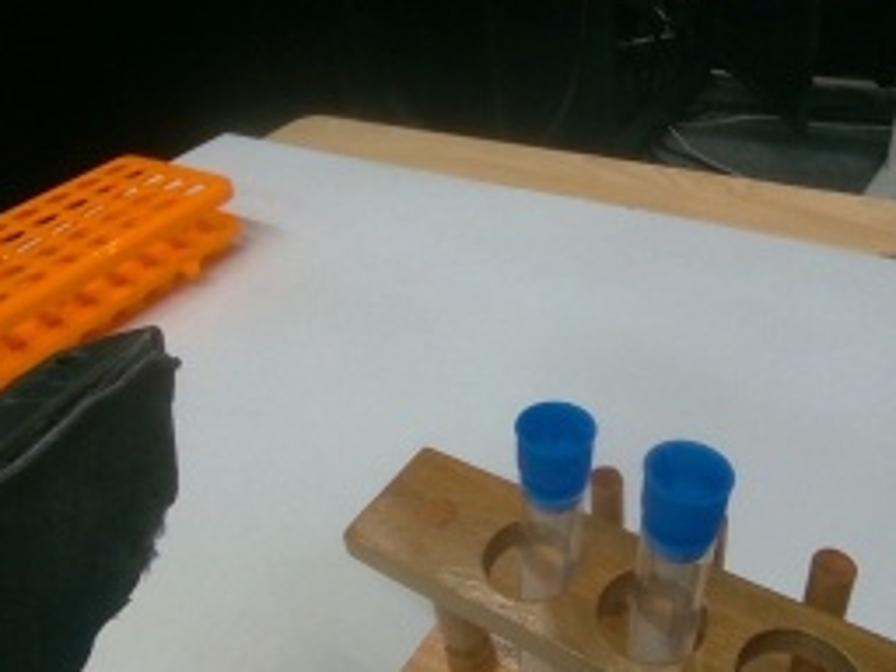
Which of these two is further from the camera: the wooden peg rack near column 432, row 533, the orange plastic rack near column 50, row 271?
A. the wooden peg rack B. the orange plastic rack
B.
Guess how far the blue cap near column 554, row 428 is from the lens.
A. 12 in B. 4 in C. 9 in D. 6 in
D.
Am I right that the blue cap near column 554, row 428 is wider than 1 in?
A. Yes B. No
B.
